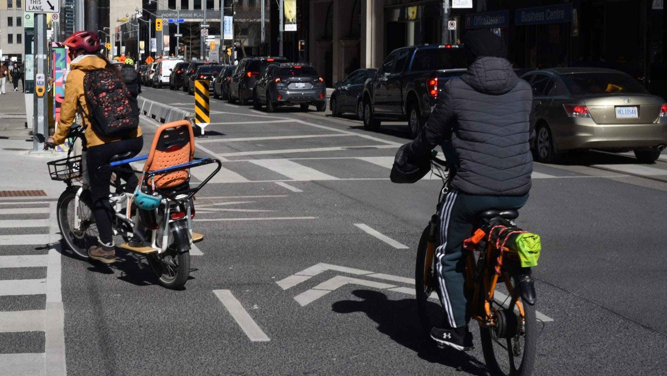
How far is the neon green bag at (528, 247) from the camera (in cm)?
420.3
